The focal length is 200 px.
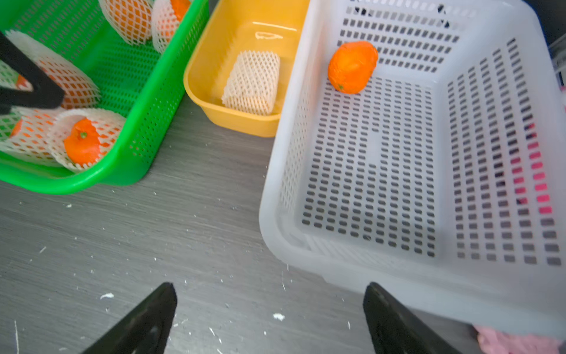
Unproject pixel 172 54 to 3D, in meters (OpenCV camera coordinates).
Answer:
(-0.118, -0.138, 0.235)

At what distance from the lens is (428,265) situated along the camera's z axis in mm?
244

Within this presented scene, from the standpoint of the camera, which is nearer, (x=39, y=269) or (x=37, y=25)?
(x=39, y=269)

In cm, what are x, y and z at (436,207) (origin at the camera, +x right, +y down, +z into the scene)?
(22.1, 3.6, 26.6)

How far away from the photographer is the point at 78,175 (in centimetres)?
19.1

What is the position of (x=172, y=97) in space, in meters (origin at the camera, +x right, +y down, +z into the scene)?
(-0.145, -0.109, 0.287)

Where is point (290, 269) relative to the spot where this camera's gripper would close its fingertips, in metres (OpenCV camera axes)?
(0.022, 0.056, 0.153)

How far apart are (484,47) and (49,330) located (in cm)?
64.5

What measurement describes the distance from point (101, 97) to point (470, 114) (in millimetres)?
561

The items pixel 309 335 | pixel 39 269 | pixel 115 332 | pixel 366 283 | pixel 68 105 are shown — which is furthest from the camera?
pixel 68 105

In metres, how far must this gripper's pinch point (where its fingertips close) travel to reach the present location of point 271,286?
0.16

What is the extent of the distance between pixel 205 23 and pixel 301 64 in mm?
195

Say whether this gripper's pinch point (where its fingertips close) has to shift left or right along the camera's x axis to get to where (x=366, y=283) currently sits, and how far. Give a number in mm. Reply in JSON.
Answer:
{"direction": "right", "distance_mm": 69}

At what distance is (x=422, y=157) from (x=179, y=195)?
0.35 m

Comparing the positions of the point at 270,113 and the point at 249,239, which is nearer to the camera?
the point at 249,239

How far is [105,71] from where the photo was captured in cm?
35.0

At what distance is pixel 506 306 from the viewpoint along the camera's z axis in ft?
0.46

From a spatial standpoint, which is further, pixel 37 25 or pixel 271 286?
pixel 37 25

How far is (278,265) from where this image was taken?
0.25m

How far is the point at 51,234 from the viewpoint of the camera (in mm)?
271

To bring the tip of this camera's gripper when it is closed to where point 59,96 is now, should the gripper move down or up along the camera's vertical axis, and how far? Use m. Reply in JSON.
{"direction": "up", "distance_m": 0.104}

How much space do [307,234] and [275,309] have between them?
9.1 cm

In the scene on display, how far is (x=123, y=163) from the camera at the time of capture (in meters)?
0.23

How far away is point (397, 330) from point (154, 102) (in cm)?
29.3

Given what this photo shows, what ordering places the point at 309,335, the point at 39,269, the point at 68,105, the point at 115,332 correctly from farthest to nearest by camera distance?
the point at 68,105, the point at 39,269, the point at 309,335, the point at 115,332

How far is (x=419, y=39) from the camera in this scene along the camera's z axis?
11.26 inches

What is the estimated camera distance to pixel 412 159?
0.29 metres
